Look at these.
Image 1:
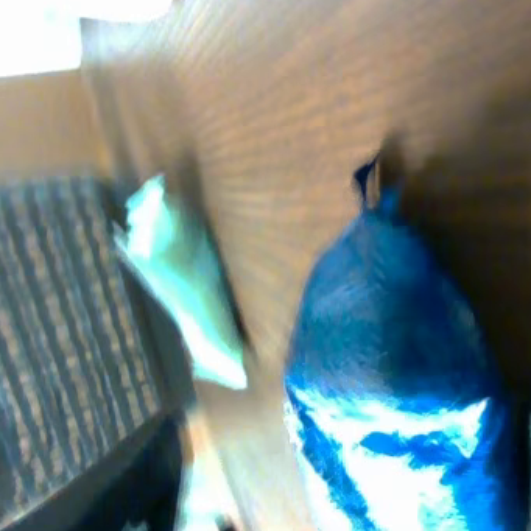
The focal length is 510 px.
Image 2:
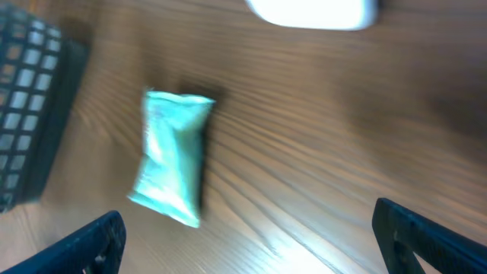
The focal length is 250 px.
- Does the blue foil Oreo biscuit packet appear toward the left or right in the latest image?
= left
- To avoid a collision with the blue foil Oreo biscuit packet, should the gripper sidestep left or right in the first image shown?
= left
